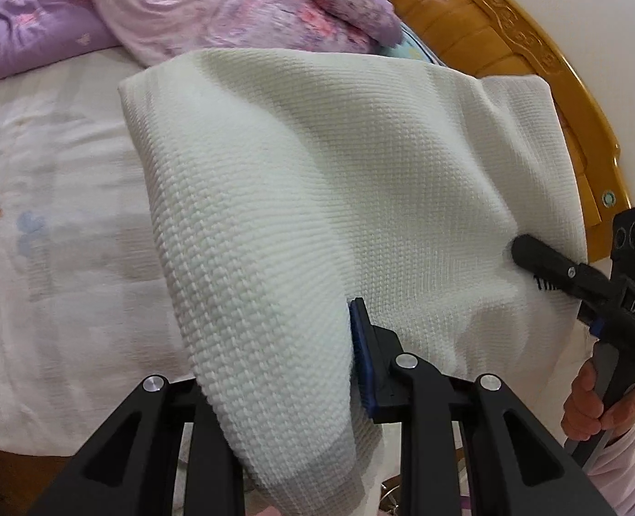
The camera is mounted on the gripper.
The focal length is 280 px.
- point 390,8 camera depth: 23.9 in
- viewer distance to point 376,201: 5.0 in
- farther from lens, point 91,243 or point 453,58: point 453,58
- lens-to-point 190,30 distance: 18.5 in
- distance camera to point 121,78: 17.4 in
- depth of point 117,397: 12.0 in
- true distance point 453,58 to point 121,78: 47.2 in
